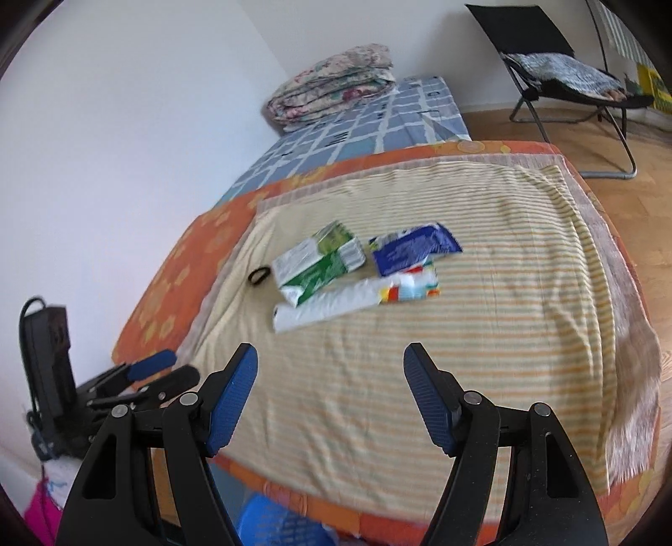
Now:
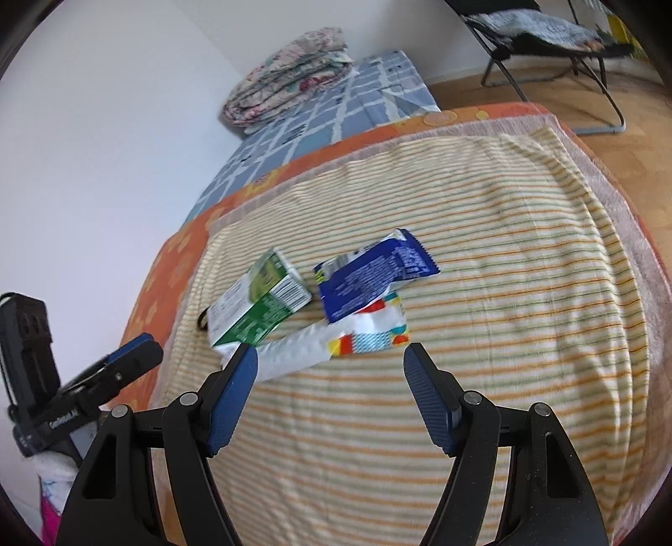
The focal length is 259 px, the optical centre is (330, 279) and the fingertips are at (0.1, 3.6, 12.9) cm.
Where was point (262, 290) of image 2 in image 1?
[331, 247]
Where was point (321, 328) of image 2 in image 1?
[374, 280]
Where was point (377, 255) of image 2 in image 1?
[420, 235]
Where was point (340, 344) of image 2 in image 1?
[388, 292]
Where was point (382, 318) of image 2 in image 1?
[420, 277]
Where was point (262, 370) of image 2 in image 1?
[318, 312]
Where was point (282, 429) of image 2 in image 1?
[332, 358]
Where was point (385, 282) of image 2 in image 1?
[425, 252]
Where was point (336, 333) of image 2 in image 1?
[387, 284]
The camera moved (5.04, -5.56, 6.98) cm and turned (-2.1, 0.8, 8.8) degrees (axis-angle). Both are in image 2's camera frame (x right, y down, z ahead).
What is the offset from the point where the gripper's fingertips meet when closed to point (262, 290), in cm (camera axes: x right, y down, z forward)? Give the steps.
In image 1: (331, 247)
Lens distortion: small
With the camera's turn undone = (331, 247) rotated by (2.1, -0.8, -8.8) degrees = (322, 238)
Parallax in x = 322 - 262 = 60 px
Pixels from centre = 322 - 330 = -8 px
Depth = (focal length * move right - pixels from centre * move ahead) / parallax = (259 * 5.04 - (-8) * 6.98) / 60 = (1305.36 - (-55.84)) / 60 = 1361.2 / 60 = 22.7 cm
Right of the camera ≈ -6.2 cm
Down from the camera ≈ 1.0 cm
From the fingertips = (right, down, depth) - fingertips = (-6.2, 1.0, 22.7) - (0.1, 3.6, 12.9) = (-6.3, -2.6, 9.8) cm
Between the fingers? no
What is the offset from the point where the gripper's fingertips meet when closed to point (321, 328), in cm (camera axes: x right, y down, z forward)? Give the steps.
In image 1: (374, 280)
Lens distortion: small
With the camera's turn undone = (374, 280) rotated by (2.1, -0.8, -8.8) degrees = (369, 264)
Parallax in y = 264 - 328 = -64 px
Pixels from centre = 264 - 279 = -15 px
Depth = (focal length * move down - pixels from centre * move ahead) / parallax = (259 * (-5.56) - (-15) * 6.98) / (-64) = (-1440.04 - (-104.7)) / (-64) = -1335.34 / (-64) = 20.9 cm
Right of the camera = (x - centre x) * depth / focal length = (321 - 330) * 20.9 / 259 = -0.7 cm
Down from the camera = (y - centre y) * depth / focal length = (328 - 279) * 20.9 / 259 = 4.0 cm
From the fingertips = (right, down, depth) - fingertips = (-0.7, 4.0, 20.9) - (0.1, 3.6, 12.9) = (-0.8, 0.4, 8.0) cm
Between the fingers? no
